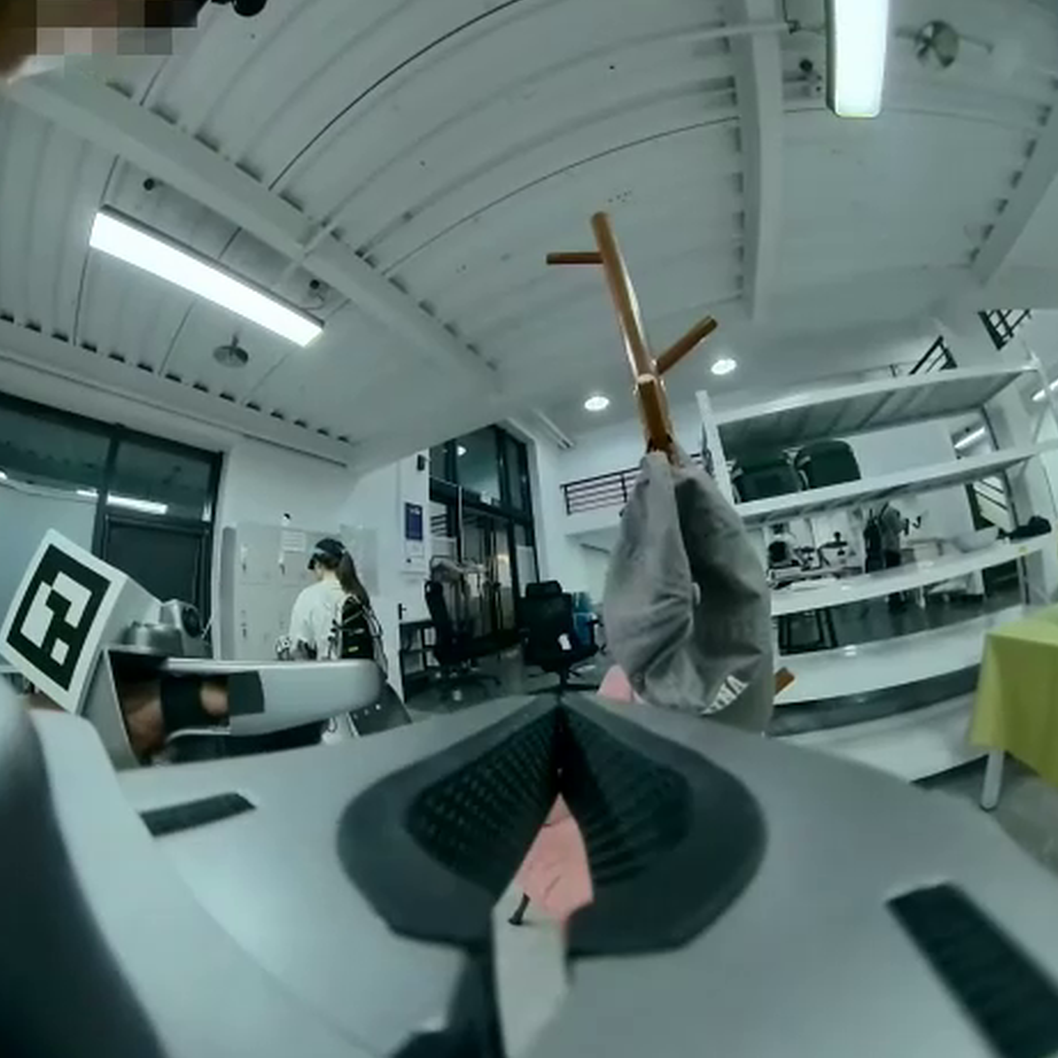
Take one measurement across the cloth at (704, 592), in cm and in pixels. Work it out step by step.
Physical size ~ 12.4 cm
Opposite edges: (607, 592), (767, 592)
Size in pixels = 767 - 607 = 160 px
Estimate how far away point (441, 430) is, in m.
2.627
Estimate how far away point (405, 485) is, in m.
3.611
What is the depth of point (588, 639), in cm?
277.0
